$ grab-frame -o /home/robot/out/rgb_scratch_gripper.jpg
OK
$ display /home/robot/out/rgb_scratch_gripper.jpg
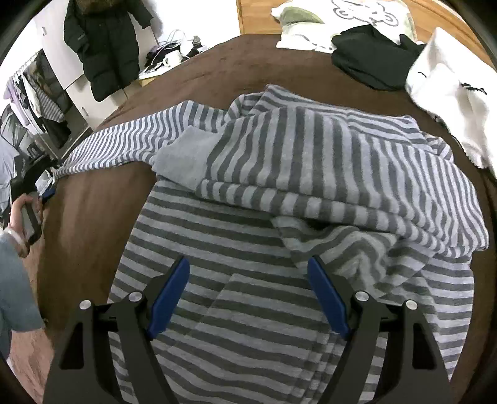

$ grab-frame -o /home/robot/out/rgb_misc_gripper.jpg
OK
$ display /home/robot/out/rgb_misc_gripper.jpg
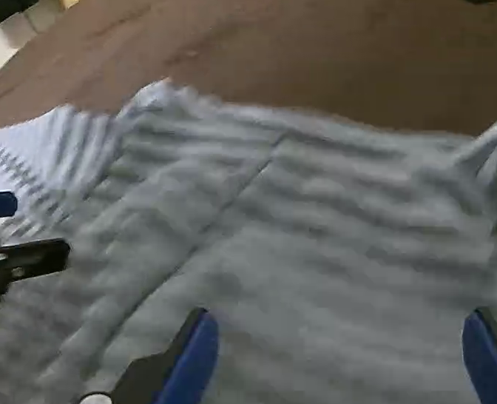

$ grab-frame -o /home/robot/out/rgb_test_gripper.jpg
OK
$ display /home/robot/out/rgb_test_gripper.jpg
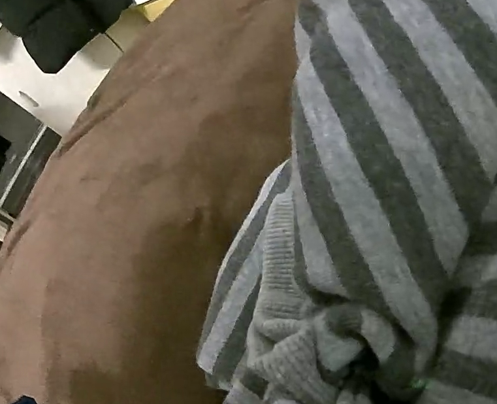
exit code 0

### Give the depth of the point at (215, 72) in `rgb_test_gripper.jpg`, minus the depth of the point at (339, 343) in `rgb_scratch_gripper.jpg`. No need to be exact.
9 in

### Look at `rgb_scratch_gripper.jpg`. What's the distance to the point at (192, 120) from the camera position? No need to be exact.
roughly 10 in

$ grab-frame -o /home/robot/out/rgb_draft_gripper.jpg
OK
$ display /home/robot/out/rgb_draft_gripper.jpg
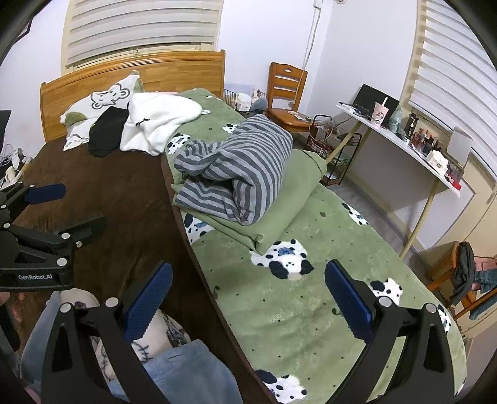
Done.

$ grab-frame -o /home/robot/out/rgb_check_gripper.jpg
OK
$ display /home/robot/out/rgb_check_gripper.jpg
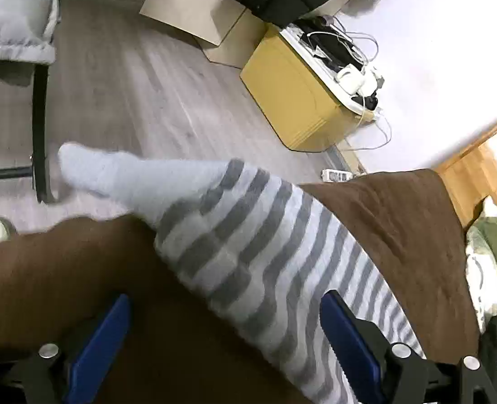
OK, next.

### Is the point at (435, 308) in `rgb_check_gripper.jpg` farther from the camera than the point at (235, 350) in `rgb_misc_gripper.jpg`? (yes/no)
yes

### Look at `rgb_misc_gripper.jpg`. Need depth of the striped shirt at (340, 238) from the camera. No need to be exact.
roughly 10 in

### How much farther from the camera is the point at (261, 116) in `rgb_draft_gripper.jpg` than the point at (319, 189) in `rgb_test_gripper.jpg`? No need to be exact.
13 in

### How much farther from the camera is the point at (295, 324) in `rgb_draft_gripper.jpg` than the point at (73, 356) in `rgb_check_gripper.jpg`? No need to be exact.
8 in

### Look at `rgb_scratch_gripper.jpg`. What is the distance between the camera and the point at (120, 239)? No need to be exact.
roughly 8 in

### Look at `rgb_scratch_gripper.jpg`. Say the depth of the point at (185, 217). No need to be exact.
roughly 8 in

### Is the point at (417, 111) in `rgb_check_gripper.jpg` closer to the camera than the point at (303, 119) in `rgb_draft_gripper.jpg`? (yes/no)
yes

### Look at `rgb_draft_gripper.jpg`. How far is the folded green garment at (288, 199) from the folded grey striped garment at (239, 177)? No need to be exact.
roughly 6 in

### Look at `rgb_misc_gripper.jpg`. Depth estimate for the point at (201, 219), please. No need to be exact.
roughly 11 in

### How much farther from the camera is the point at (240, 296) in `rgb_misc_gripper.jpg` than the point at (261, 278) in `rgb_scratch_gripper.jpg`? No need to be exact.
4 in

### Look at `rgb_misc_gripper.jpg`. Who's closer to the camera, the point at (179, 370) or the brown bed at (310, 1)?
the point at (179, 370)

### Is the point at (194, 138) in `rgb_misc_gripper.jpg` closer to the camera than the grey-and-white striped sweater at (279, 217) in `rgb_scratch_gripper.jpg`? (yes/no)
no

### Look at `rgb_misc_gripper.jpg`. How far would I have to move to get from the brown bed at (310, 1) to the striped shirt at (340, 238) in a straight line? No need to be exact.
roughly 12 in

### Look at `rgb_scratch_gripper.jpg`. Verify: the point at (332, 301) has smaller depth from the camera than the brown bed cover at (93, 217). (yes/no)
yes

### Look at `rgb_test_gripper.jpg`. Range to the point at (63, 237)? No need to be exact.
roughly 14 in

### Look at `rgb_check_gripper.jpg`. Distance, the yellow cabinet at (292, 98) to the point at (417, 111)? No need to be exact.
roughly 22 in

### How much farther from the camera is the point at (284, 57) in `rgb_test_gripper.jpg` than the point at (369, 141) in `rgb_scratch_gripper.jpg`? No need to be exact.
6 in

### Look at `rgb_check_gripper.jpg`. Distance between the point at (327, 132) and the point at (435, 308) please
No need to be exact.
roughly 33 in

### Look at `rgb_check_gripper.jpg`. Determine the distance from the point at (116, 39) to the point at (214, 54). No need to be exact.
roughly 18 in

